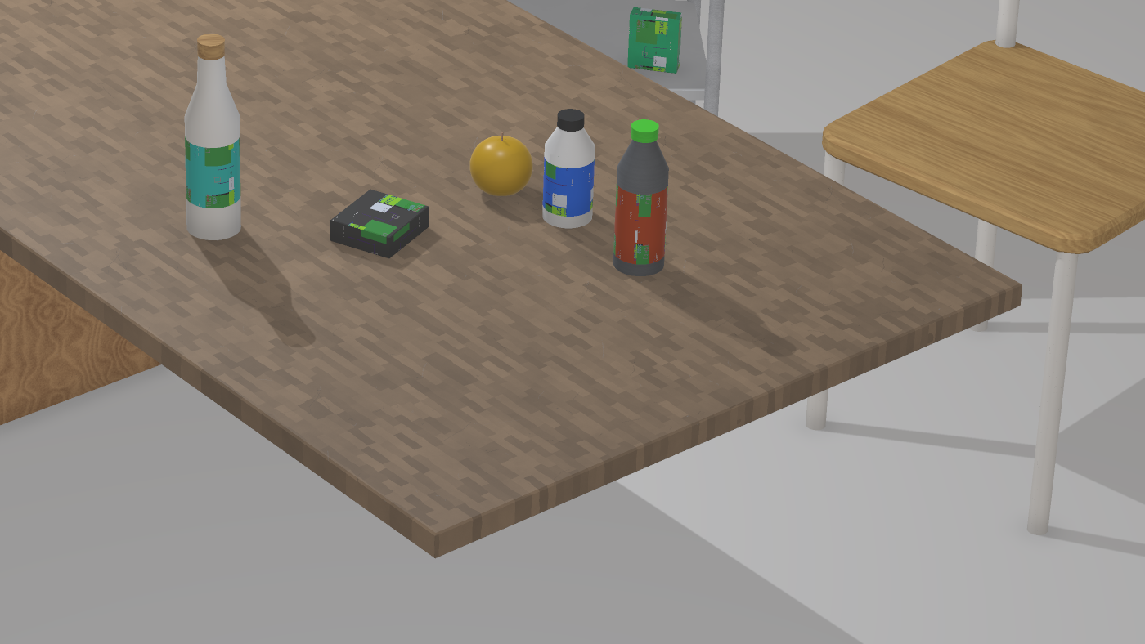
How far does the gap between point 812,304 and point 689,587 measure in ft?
3.139

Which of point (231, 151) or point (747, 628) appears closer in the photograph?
point (231, 151)

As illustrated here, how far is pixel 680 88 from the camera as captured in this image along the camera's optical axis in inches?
221.30

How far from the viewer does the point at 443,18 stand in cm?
484.8

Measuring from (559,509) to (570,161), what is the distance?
103.5cm

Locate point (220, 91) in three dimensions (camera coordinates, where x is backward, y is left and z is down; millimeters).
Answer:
(-4274, 381, -250)

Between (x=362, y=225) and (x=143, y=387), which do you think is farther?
(x=143, y=387)

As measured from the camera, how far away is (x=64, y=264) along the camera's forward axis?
14.079 ft

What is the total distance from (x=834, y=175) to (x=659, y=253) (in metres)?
1.023

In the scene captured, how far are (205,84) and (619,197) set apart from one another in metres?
0.464

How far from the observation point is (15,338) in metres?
5.389

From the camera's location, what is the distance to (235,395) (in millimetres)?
4071

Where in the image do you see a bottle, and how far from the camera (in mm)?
[568, 172], 4362 mm

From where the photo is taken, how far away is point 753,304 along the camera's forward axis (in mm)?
4264

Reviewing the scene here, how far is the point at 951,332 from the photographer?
427.3cm

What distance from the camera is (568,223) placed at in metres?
4.394

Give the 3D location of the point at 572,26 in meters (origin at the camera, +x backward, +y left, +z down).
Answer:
(-5.784, 0.001, -0.433)

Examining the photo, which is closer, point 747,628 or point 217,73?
point 217,73
